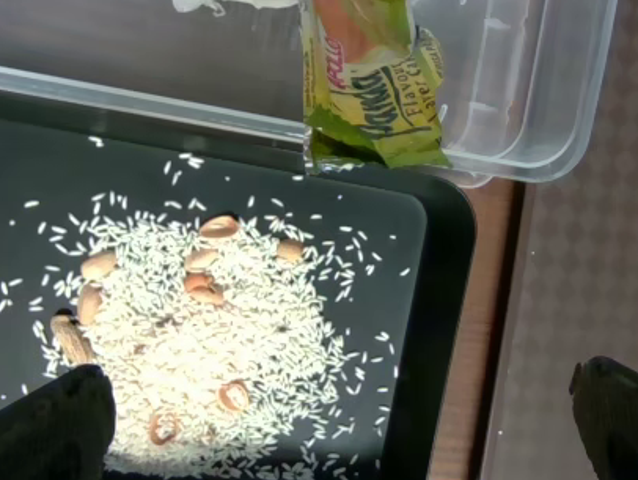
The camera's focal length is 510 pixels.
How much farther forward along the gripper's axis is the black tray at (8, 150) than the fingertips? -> About 0.156 metres.
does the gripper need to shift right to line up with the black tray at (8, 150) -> Nope.
